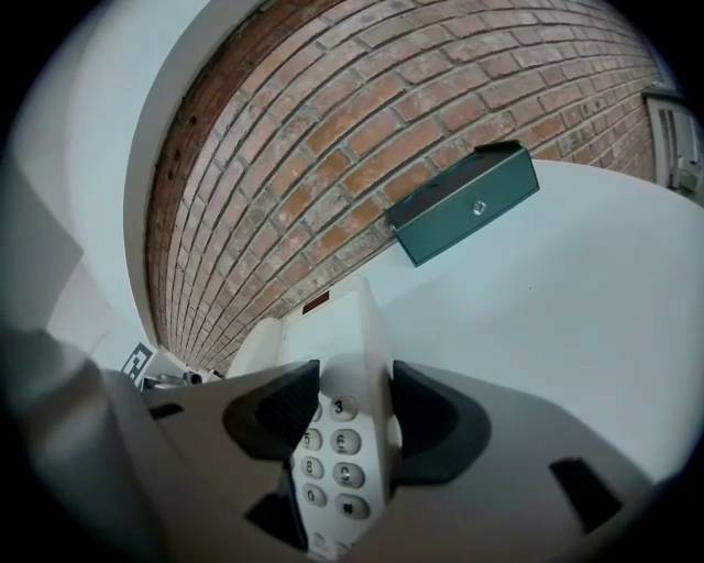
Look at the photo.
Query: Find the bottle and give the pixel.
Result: bottle not found
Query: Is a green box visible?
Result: yes
